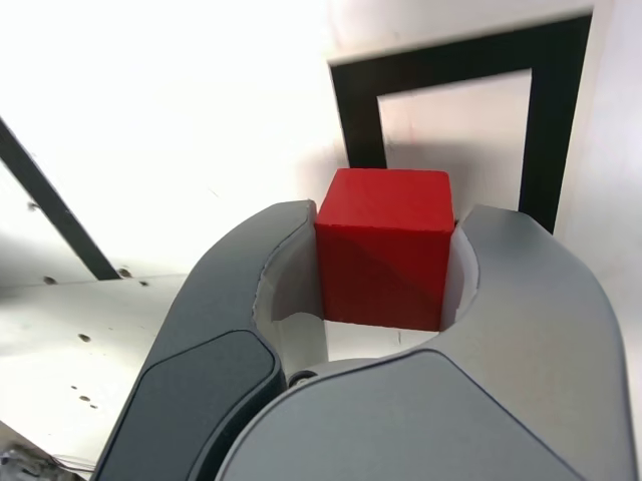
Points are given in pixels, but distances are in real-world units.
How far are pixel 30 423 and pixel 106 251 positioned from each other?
36.2 centimetres

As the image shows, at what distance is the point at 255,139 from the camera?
0.189m

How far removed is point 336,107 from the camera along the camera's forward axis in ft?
0.570

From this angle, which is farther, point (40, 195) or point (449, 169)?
point (40, 195)

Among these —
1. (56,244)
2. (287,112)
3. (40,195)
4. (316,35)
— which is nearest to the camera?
(316,35)

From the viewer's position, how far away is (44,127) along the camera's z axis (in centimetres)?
19.9

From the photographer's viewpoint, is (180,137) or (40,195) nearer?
(180,137)

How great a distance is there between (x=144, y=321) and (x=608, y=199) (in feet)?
0.992

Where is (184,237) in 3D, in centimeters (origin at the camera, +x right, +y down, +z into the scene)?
(-8.1, -0.2, 23.6)

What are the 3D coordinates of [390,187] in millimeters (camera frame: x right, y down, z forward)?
(23, -17, 125)

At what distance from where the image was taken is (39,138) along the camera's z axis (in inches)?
8.01

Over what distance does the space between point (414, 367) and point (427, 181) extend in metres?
0.080

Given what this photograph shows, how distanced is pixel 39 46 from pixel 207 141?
81 millimetres

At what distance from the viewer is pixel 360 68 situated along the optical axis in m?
0.162

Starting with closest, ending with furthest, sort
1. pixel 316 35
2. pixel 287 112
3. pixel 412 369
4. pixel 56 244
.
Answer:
pixel 412 369
pixel 316 35
pixel 287 112
pixel 56 244

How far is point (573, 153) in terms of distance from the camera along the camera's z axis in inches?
6.82

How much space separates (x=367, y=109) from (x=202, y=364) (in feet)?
0.450

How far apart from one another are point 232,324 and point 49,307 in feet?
0.974

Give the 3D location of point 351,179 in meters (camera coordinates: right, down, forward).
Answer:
(0.011, -0.021, 0.132)

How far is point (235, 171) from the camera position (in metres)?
0.201

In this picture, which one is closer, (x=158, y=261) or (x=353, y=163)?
(x=353, y=163)

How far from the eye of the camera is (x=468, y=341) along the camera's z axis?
6.4cm

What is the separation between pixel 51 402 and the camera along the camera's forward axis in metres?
0.414
